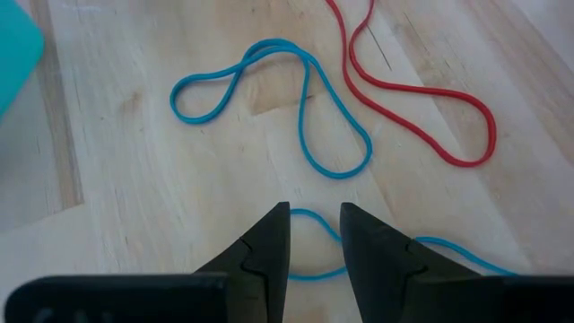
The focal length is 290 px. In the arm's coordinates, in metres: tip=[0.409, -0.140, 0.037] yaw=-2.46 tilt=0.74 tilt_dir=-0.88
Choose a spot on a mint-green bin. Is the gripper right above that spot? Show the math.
Mint-green bin: pixel (21, 35)
Going straight down, the gripper lands at: (313, 225)
Error right in the image ≈ -0.145 m
Error up in the image ≈ 0.091 m
Image right, in the arm's axes = (cos(yaw), sin(yaw)) = (cos(-2.46), sin(-2.46)) = (-0.777, -0.630)
Image up, in the arm's axes = (-sin(yaw), cos(yaw)) = (0.630, -0.777)
Move = error right × image right + error up × image up = -0.145 × (-0.777, -0.630) + 0.091 × (0.630, -0.777) = (0.170, 0.021) m
Target = tip + move = (0.409, -0.140) + (0.170, 0.021) = (0.579, -0.119) m
Length of the move = √(0.170² + 0.021²) = 0.171 m
Lined up (within 0.02 m)? 0.171 ≥ 0.02, so no
